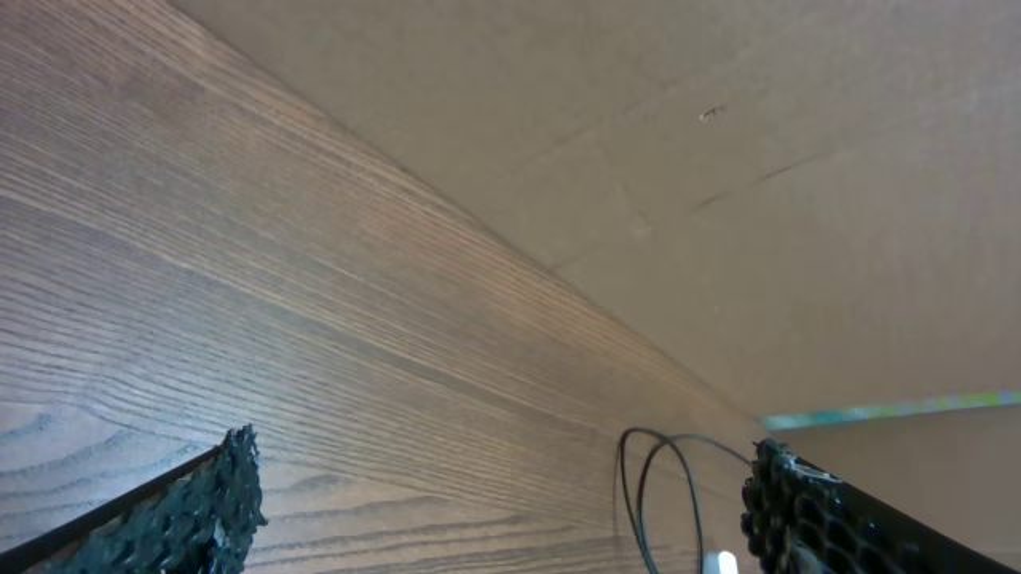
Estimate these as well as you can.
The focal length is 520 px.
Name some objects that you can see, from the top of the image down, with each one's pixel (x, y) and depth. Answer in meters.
brown cardboard box: [804, 204]; 0.474 m
brown cardboard box: [954, 474]; 0.840 m
black cable: [637, 520]; 0.568 m

